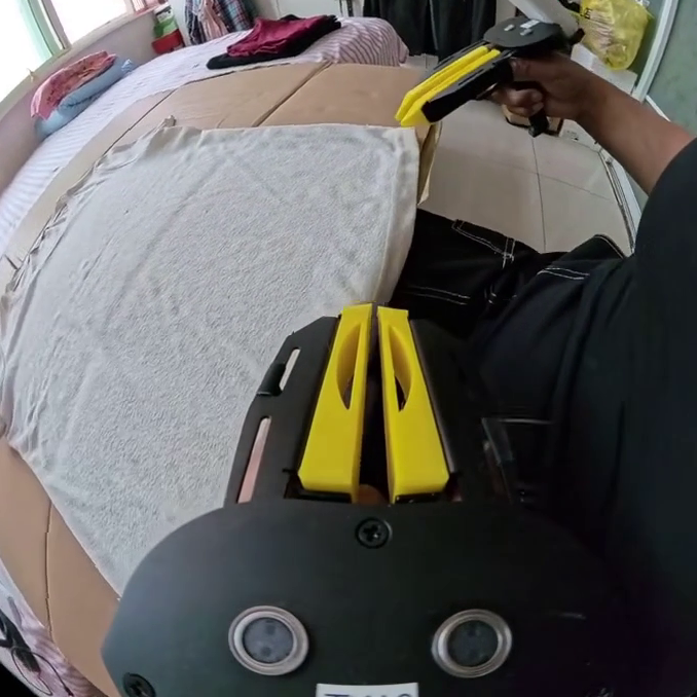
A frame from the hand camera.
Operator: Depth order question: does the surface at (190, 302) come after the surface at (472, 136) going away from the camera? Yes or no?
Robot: No
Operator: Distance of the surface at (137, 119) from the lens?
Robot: 58.1 cm
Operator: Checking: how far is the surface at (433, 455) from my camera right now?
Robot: 7.0 cm
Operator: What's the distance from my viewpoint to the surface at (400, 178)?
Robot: 31.2 cm
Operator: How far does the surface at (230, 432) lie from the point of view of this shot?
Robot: 24.3 cm
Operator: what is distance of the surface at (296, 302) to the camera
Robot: 27.8 cm
